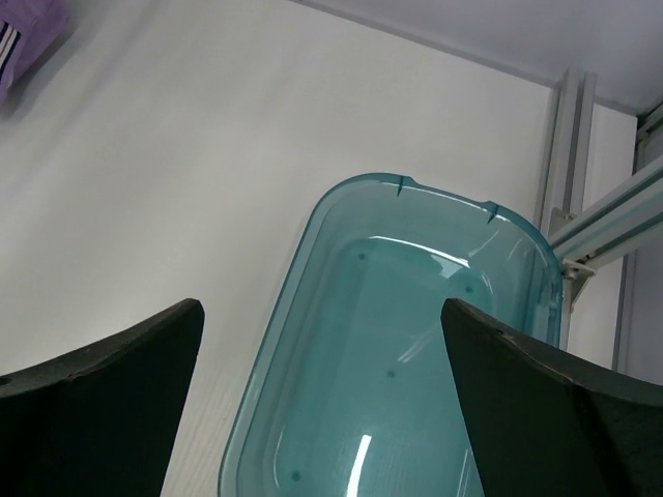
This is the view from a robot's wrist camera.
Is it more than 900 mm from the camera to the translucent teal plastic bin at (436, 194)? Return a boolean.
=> False
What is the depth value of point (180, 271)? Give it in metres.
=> 0.449 m.
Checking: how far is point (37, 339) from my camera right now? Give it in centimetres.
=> 41.2 cm.
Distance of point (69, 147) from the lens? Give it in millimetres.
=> 497 mm.
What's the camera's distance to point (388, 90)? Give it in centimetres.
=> 56.6 cm.
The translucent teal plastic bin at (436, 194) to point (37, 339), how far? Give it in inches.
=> 17.1 in.
